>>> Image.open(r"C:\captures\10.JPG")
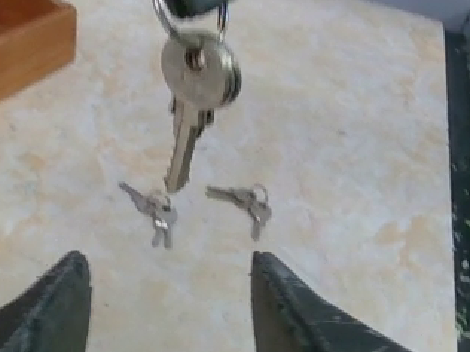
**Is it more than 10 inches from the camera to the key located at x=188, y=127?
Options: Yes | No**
No

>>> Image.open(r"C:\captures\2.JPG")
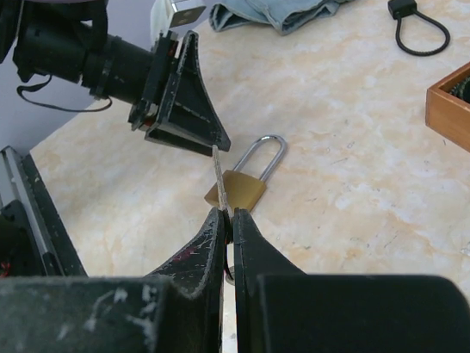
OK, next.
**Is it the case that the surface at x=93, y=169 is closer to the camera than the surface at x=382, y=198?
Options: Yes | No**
No

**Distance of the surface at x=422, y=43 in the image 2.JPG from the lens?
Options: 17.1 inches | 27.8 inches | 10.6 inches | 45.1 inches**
17.1 inches

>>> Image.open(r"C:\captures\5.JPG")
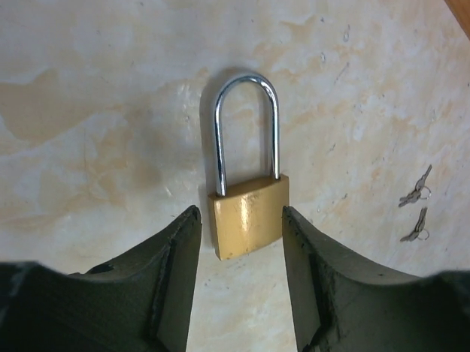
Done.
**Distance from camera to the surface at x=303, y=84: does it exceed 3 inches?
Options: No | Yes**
Yes

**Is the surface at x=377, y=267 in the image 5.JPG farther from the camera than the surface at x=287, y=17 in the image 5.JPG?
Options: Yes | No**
No

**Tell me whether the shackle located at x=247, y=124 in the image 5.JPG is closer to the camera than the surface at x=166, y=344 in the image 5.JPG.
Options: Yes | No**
No

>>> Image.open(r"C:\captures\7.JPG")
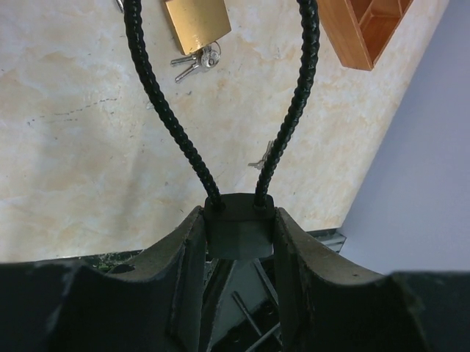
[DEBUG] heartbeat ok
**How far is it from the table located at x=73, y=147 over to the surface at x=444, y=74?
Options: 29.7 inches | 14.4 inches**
29.7 inches

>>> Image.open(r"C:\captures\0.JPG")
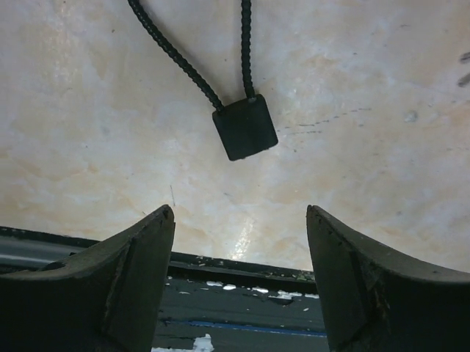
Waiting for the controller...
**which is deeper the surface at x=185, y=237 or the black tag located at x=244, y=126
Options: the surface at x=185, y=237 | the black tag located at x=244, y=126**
the surface at x=185, y=237

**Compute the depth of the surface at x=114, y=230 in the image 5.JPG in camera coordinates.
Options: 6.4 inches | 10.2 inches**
6.4 inches

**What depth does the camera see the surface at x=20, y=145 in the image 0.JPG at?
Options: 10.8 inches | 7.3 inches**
7.3 inches

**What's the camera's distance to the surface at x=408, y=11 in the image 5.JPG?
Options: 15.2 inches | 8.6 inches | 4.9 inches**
8.6 inches

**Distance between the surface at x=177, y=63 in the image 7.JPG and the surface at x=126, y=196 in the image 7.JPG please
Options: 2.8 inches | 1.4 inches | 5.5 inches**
5.5 inches

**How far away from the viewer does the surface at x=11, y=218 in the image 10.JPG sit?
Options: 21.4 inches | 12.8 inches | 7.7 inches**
12.8 inches

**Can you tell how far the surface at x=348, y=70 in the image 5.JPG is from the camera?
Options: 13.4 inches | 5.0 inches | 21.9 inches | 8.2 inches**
8.2 inches

